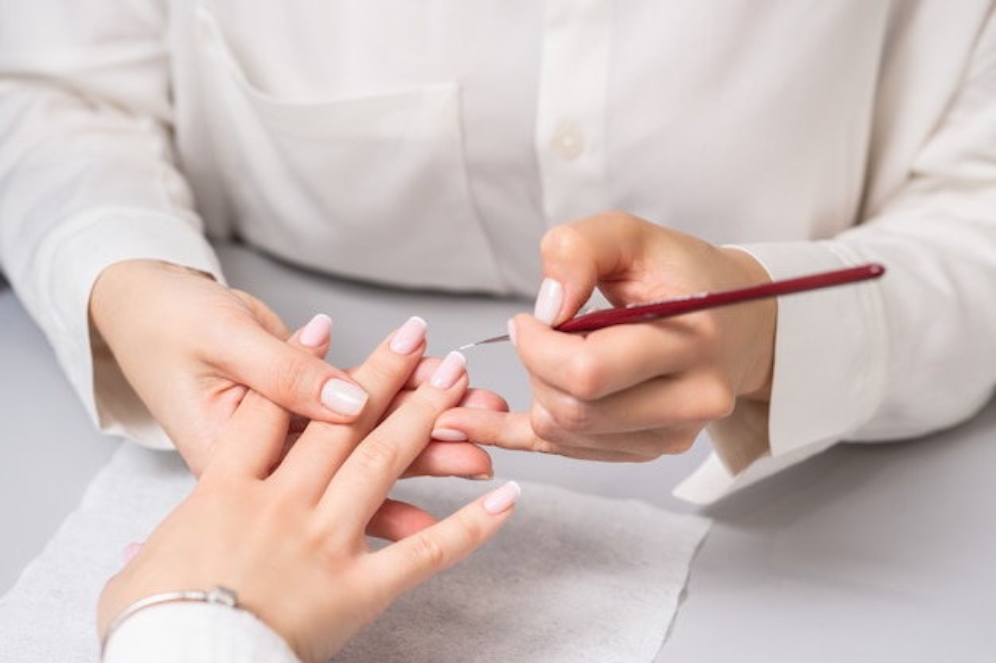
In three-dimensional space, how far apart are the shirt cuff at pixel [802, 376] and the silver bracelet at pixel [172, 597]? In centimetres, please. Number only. 27.6
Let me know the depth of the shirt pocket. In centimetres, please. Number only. 88.0
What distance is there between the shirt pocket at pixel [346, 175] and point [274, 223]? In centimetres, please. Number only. 6.7
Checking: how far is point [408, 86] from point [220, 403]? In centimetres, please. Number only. 19.3
